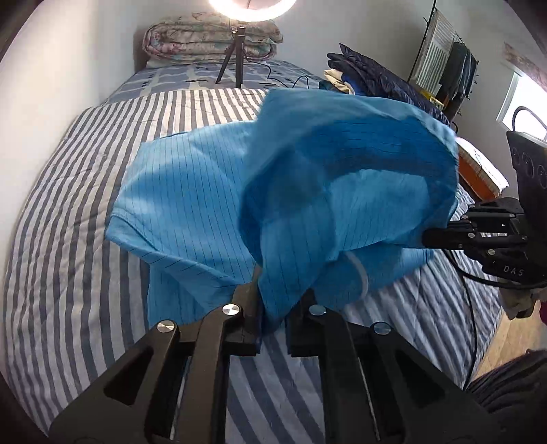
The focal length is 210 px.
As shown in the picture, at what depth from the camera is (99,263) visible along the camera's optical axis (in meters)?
0.145

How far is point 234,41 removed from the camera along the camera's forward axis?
420 millimetres

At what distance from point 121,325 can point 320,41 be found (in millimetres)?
1924

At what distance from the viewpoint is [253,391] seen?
4.51 inches

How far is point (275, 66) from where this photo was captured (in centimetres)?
97.9

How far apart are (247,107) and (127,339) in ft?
1.489

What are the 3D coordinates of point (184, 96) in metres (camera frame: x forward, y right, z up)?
(0.415, -0.215, 0.292)

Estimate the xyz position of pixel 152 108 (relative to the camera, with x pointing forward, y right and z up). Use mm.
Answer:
(356, -259, 235)

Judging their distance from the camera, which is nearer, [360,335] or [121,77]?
[360,335]

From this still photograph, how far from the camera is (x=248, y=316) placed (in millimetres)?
76

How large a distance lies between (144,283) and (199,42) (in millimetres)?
1079

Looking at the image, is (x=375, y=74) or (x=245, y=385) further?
(x=375, y=74)

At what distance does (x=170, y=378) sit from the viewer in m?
0.046

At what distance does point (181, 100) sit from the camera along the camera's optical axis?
394 millimetres

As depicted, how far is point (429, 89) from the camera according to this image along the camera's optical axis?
1.423 m

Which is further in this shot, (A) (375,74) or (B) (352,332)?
(A) (375,74)

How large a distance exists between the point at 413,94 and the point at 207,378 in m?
0.602
